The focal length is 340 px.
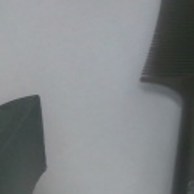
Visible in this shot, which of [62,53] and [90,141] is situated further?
[62,53]

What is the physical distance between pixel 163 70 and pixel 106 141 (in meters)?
0.055

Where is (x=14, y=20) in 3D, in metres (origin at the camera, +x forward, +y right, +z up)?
(0.260, -0.060, 0.057)

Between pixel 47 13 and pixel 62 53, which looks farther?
pixel 47 13

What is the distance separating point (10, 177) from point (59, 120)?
12.4cm

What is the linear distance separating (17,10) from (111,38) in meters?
0.084

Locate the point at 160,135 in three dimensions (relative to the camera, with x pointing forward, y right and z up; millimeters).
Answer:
(178, 34, -21)

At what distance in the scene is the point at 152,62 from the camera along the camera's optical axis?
0.674 ft

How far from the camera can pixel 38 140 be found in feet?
0.307

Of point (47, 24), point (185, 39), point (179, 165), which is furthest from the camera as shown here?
point (47, 24)

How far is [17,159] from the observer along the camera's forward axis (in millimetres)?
81

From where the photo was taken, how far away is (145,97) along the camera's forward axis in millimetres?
194

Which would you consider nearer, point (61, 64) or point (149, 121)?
point (149, 121)

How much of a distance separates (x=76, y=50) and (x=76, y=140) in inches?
2.62

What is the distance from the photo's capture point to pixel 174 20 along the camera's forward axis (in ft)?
0.719

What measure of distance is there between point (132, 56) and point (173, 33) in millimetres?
30

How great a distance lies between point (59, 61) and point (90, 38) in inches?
1.04

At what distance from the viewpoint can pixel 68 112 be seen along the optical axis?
7.94 inches

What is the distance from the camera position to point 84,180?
176 millimetres

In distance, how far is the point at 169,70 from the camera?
0.646 ft

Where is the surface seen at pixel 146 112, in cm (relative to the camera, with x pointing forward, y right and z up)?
(18.8, 2.8, -0.9)

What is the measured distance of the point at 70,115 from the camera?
0.200 m

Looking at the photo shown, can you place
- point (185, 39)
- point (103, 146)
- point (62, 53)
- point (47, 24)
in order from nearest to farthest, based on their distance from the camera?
point (103, 146)
point (185, 39)
point (62, 53)
point (47, 24)
